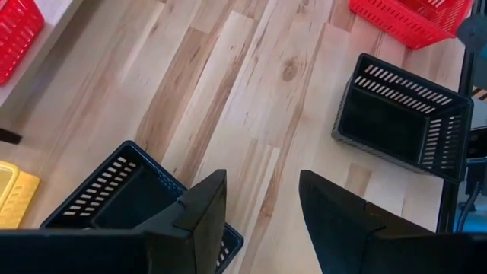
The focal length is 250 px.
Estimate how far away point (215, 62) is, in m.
0.336
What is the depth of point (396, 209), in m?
0.323
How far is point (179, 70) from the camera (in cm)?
32.8
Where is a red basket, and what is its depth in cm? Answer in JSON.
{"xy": [421, 21], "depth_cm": 32.5}
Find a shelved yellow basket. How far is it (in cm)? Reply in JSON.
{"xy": [19, 183], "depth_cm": 23.6}
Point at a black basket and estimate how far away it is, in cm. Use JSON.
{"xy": [405, 117], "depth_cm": 35.3}
